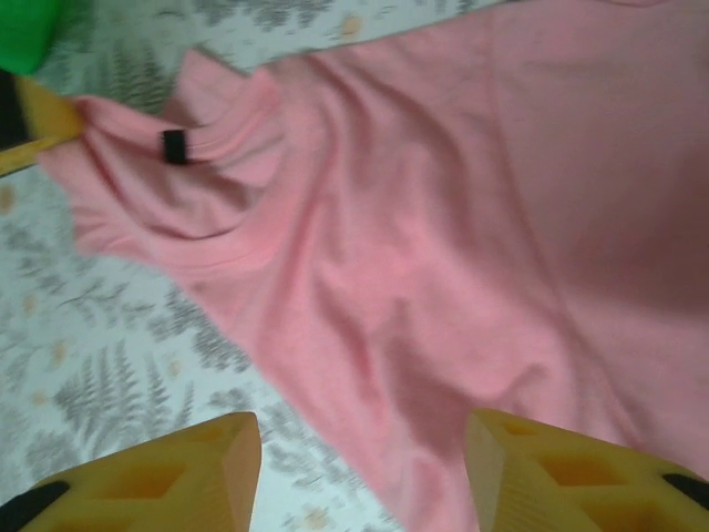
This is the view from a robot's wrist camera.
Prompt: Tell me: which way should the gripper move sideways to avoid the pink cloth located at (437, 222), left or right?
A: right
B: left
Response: B

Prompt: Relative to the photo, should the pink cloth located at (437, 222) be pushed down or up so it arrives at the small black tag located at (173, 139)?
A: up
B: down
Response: A

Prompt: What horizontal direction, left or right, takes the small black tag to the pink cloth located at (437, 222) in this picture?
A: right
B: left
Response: A

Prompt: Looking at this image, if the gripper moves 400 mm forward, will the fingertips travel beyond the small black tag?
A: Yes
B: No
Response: A

